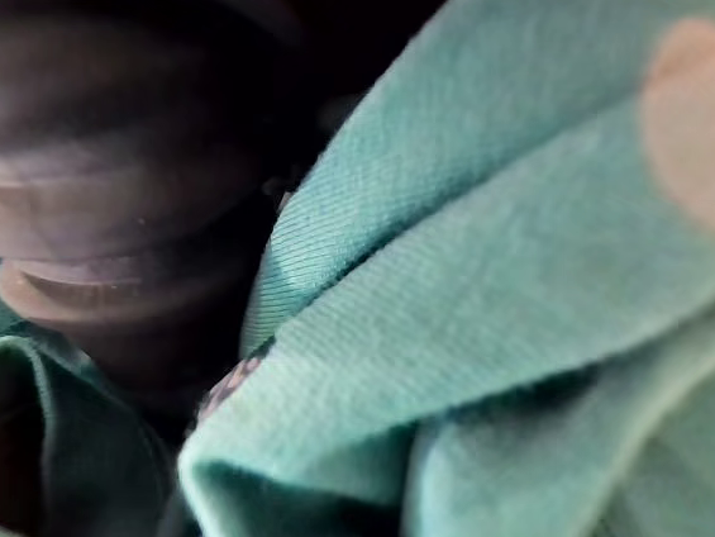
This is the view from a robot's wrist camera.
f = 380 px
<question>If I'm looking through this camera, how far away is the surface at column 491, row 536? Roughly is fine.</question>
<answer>0.03 metres</answer>
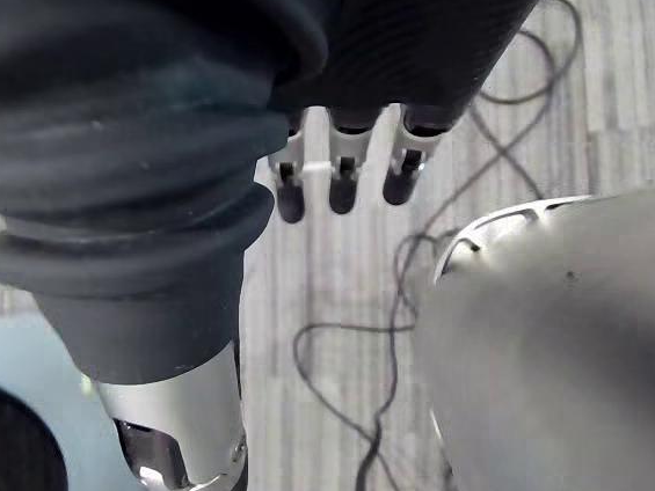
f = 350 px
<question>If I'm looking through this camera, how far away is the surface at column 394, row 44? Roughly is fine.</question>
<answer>0.08 metres</answer>
